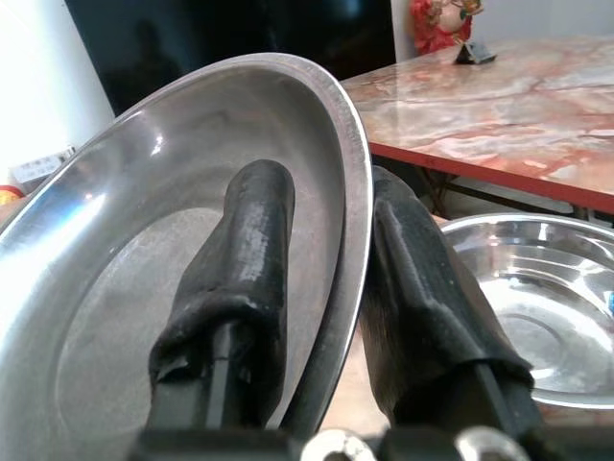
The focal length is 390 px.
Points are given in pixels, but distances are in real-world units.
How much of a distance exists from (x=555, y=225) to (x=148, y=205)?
0.236m

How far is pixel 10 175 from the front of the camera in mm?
1054

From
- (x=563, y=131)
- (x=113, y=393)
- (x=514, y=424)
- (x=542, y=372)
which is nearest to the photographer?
(x=514, y=424)

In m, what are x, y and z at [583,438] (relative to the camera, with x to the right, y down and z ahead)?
(0.039, 0.030, 0.054)

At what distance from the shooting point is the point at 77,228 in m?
0.197

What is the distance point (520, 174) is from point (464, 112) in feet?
1.016

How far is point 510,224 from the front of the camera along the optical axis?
24.2 cm

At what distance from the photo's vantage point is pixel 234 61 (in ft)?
0.514

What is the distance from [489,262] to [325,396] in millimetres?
214

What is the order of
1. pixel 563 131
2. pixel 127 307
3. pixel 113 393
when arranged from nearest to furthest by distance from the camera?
pixel 113 393
pixel 127 307
pixel 563 131

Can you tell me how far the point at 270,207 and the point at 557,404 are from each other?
16.4 cm

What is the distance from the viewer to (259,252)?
0.202 feet

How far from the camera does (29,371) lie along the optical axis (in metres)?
0.159

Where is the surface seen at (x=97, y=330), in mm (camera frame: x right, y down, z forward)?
(-89, 45, 163)

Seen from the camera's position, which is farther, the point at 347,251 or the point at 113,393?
the point at 113,393

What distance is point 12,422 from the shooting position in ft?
0.462

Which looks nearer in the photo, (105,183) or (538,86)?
(105,183)

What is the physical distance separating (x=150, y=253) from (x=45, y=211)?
0.224 ft

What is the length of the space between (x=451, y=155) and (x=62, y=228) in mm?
456

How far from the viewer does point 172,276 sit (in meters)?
0.160

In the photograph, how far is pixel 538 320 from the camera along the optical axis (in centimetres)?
22.1

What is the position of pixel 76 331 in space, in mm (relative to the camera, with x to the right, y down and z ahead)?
(-102, 47, 169)
